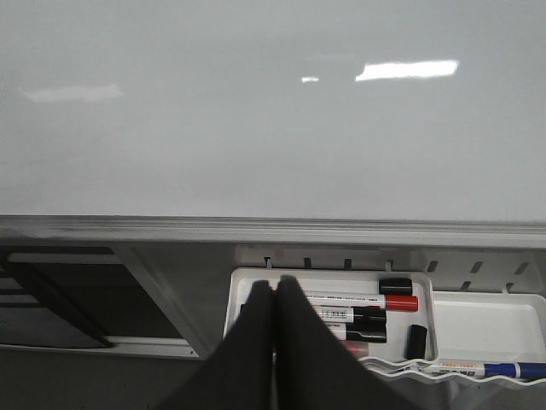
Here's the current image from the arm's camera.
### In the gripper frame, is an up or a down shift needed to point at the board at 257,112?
Up.

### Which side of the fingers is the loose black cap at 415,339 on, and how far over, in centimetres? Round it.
Right 13cm.

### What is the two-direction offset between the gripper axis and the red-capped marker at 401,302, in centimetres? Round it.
Right 12cm and down 17cm.

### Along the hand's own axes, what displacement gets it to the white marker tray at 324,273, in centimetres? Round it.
Right 5cm, down 15cm and forward 27cm.

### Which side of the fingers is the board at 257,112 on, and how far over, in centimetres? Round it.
Left 1cm.

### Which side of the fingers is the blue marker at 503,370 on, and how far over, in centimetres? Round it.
Right 22cm.

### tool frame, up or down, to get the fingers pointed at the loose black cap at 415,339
Down.

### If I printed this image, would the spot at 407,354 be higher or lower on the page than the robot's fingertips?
Lower.

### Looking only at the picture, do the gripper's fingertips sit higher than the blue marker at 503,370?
Yes.

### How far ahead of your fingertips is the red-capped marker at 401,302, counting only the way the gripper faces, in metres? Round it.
0.24m.

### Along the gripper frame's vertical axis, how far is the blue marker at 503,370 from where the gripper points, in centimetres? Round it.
Down 22cm.

